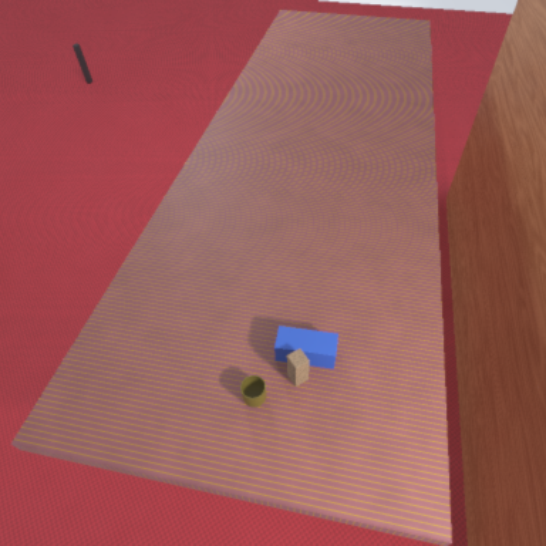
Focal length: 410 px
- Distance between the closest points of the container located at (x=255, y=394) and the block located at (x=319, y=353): 4.7cm
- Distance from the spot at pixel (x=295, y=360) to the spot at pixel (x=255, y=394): 8.5cm
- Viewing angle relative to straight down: 40°
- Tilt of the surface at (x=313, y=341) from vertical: 90°
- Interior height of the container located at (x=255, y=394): 2.7cm
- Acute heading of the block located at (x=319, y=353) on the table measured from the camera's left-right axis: 11°
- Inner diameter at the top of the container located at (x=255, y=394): 3.3cm
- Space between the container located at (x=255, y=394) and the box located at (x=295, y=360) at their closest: 4.1cm
